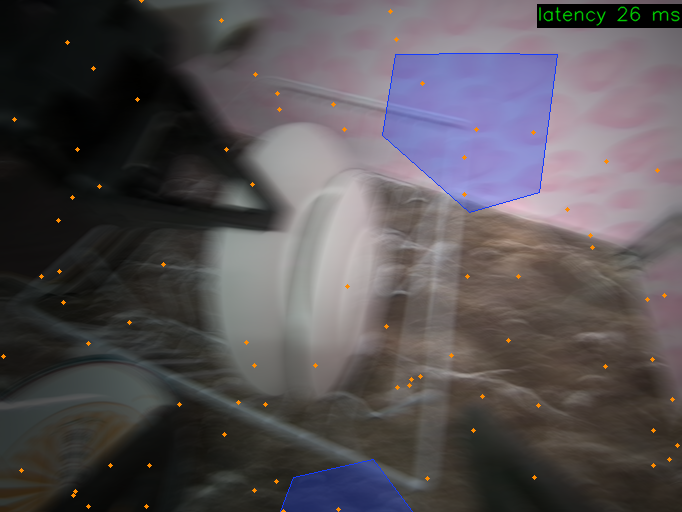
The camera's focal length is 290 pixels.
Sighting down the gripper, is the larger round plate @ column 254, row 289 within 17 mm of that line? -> nope
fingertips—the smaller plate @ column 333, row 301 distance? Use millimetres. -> 92
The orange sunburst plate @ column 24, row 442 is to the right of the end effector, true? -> nope
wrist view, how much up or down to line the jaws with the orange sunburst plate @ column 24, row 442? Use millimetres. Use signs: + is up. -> -171
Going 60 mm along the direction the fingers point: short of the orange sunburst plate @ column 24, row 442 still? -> yep
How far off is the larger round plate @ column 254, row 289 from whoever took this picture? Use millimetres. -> 164
